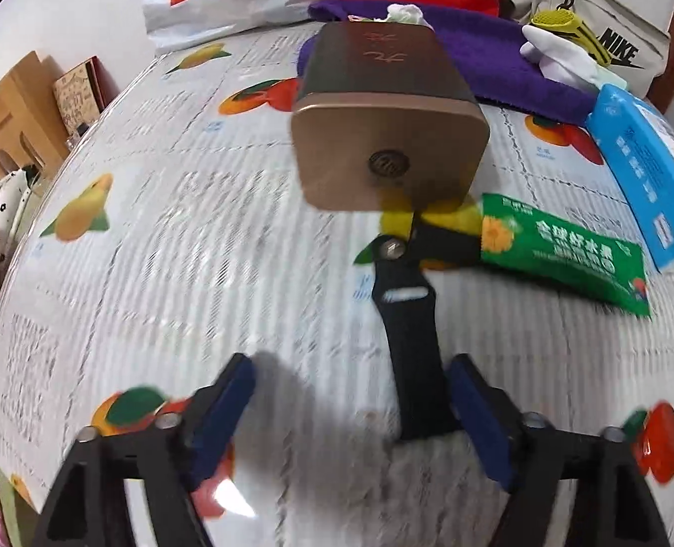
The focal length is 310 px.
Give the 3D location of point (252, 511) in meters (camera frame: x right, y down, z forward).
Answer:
(-0.034, 0.093, 0.091)

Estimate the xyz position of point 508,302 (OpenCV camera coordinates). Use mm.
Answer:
(79, 13, 126)

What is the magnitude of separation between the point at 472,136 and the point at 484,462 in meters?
0.115

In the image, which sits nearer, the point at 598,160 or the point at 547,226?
the point at 547,226

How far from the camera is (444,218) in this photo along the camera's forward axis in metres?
0.149

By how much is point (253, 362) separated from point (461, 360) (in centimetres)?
8.0

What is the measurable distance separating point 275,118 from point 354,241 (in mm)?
118

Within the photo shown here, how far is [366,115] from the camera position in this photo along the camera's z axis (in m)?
0.103

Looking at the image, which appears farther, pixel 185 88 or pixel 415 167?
pixel 185 88

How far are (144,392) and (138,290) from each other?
5.3 centimetres

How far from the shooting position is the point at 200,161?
0.178 meters

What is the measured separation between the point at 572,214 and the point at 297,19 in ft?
1.267

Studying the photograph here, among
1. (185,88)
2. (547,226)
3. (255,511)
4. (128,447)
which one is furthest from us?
(185,88)

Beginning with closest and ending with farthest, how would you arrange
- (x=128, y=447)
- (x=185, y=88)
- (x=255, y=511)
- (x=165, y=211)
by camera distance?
(x=128, y=447) < (x=255, y=511) < (x=165, y=211) < (x=185, y=88)

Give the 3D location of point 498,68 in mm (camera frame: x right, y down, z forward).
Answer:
(118, -154, 168)

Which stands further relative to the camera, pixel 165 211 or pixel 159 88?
pixel 159 88

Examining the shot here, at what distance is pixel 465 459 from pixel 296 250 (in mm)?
118

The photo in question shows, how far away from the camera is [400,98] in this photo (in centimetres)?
10.1

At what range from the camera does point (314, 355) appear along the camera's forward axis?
120mm

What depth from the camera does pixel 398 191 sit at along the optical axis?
0.452ft

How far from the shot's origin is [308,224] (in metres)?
0.149

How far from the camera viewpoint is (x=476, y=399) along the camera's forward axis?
0.266ft

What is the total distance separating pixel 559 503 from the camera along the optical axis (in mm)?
78
